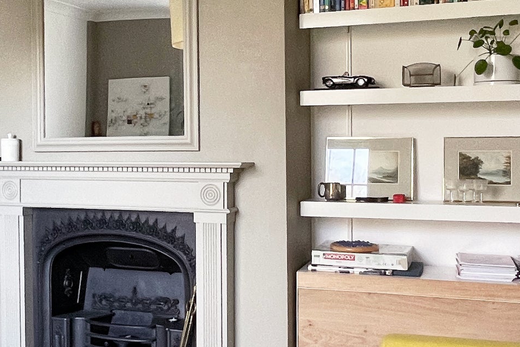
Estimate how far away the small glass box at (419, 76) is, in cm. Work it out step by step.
Opposite edges: (402, 75), (441, 74)
Real size ≈ 16.9 cm
Apparent size = √((441 − 402)² + (75 − 74)²) = 39 px
Focal length ≈ 730 px
Depth = focal length × real size ÷ apparent size = 730 × 16.9 ÷ 39 = 316.3 cm
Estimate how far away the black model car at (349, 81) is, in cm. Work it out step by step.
Opposite edges: (321, 82), (375, 80)
Real size ≈ 23.8 cm
Apparent size = √((375 − 321)² + (82 − 80)²) = 54 px
Depth = focal length × real size ÷ apparent size = 730 × 23.8 ÷ 54 = 321.7 cm
